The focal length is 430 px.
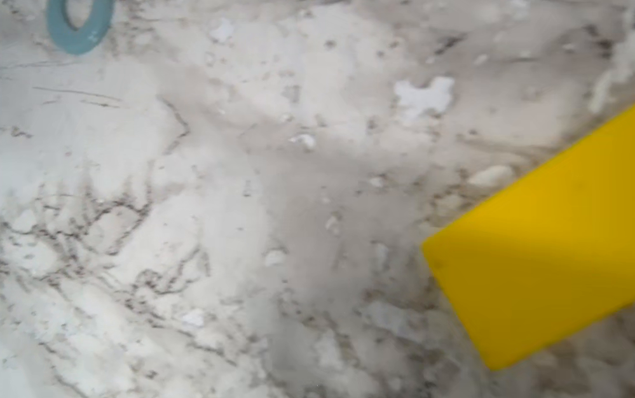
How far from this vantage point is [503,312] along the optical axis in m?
0.087

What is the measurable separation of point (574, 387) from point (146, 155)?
0.455ft

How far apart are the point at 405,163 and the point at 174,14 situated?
0.092m

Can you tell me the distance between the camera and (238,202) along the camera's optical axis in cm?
13.2

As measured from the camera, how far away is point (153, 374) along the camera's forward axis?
14.3cm

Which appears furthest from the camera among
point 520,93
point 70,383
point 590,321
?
point 70,383

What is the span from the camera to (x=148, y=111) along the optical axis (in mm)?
148

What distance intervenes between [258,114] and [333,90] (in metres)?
0.025

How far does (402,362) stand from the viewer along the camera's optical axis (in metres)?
0.110

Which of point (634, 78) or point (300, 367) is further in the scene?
point (300, 367)

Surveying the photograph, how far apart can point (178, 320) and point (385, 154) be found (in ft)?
0.273

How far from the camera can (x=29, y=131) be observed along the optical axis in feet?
0.562

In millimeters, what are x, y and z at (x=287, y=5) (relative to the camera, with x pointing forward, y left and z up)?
(128, 9, 53)

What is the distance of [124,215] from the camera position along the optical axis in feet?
0.493

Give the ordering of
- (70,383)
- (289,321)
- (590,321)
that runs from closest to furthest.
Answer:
(590,321) → (289,321) → (70,383)

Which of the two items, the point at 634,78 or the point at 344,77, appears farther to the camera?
the point at 344,77

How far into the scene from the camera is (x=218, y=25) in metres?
0.138

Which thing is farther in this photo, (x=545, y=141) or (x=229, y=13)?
(x=229, y=13)

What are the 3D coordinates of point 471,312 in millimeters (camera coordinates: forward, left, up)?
(90, -33, -23)

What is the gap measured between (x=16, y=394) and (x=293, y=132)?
0.148 metres

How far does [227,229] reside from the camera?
133 millimetres

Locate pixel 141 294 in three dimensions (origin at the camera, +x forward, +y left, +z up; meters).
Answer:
(0.146, 0.059, -0.030)

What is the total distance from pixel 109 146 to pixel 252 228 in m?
0.065
